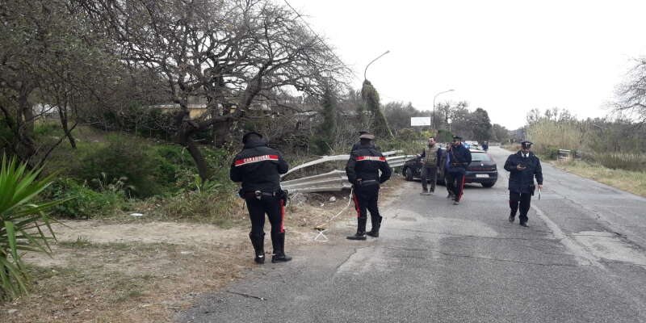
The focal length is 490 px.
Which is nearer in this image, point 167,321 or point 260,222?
point 167,321

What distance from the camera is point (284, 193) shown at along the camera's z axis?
6.16m

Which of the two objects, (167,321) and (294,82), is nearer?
(167,321)

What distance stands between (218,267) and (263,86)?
15.4 meters

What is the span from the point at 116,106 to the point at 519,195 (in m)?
11.0

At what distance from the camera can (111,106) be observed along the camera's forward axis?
1296cm

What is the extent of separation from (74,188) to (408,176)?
12.3 meters

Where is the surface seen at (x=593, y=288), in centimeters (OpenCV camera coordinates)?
(287, 135, 523)

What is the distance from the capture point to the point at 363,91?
28.0 meters

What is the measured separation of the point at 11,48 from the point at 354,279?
502 centimetres

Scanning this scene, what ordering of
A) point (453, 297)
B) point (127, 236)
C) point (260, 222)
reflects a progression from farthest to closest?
point (127, 236) → point (260, 222) → point (453, 297)

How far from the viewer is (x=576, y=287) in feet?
17.3

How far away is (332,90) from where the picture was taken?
20812 millimetres

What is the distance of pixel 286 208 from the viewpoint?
9.78 metres

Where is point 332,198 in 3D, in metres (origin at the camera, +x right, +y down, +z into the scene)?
(0.23, 0.92, 12.35)

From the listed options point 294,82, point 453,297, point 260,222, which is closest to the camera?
point 453,297

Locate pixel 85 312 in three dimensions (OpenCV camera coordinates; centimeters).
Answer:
(-198, 126, 411)

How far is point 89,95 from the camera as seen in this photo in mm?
8805

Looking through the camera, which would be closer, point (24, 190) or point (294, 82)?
point (24, 190)

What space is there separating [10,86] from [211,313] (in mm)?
7052

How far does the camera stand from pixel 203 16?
10.5 m

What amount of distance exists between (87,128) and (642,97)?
34717 mm

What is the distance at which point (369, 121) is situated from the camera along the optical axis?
23.5m
